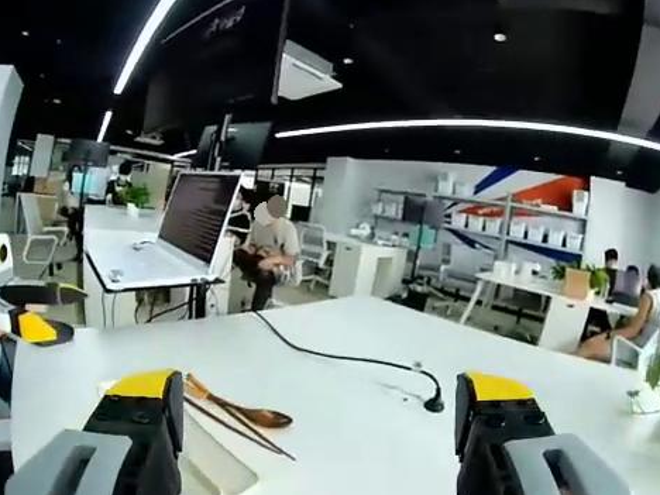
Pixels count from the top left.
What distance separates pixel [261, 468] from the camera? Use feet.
0.9 feet
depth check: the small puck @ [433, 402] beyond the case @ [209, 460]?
yep
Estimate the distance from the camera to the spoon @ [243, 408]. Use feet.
1.2 feet
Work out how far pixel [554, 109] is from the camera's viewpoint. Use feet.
8.8 feet
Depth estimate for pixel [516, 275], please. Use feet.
8.5 feet
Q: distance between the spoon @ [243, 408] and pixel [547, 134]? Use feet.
16.6 feet
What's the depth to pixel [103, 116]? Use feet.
13.2 feet
